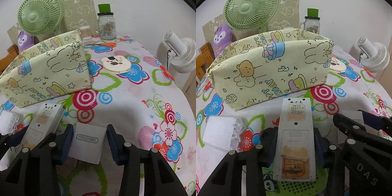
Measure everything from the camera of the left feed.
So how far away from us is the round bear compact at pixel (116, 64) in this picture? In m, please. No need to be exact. 0.22 m
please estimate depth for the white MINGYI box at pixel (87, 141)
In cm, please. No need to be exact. 10 cm
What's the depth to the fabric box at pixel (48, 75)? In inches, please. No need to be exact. 5 in
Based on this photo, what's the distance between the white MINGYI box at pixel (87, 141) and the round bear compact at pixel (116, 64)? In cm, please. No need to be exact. 19 cm
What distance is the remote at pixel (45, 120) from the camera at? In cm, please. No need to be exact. 13 cm
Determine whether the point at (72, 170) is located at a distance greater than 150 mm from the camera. no
